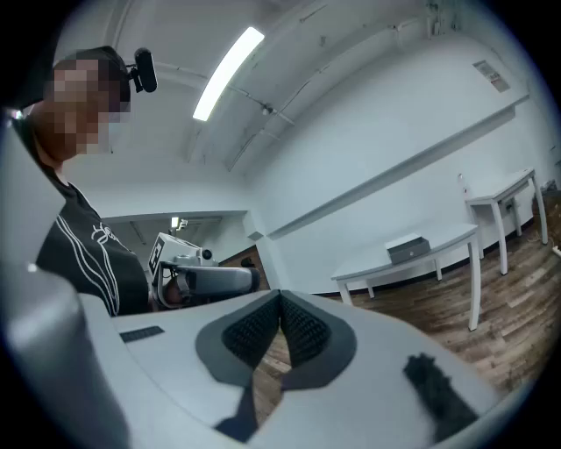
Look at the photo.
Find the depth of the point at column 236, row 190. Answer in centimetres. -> 260.2
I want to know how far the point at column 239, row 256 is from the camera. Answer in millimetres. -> 3546
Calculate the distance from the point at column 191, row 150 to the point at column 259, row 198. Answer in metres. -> 1.555
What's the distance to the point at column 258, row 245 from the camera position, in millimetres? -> 2770
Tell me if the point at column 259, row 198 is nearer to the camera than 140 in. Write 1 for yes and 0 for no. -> 1
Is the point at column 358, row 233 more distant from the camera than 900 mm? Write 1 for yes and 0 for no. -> 1
